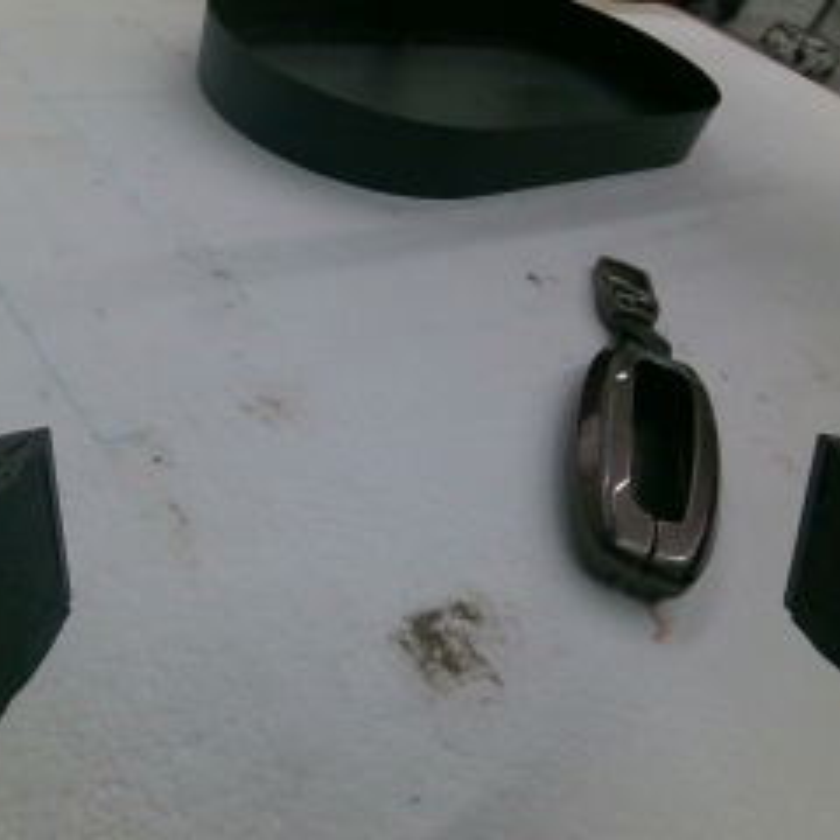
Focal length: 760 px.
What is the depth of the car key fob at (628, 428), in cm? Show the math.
Real size ≈ 4.0 cm
Endpoints: (574, 425), (714, 434)
Apparent size = √((714 − 574)² + (434 − 425)²) = 140 px
Distance = focal length × real size / apparent size = 760 × 4.0 / 140 = 21.7 cm
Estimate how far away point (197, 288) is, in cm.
22.5
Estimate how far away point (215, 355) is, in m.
0.207
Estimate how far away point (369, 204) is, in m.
0.287
